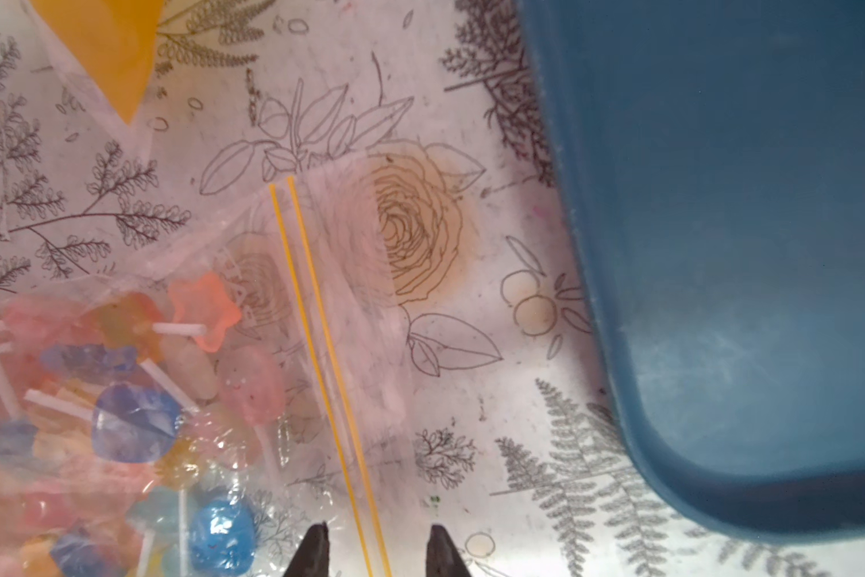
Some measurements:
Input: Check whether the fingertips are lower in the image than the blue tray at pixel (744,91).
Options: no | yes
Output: yes
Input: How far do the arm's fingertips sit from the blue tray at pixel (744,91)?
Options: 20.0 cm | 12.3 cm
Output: 12.3 cm
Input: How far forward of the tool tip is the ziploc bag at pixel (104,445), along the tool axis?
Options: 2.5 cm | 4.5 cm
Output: 2.5 cm
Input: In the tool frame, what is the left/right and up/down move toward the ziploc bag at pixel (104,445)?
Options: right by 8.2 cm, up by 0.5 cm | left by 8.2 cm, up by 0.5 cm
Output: left by 8.2 cm, up by 0.5 cm
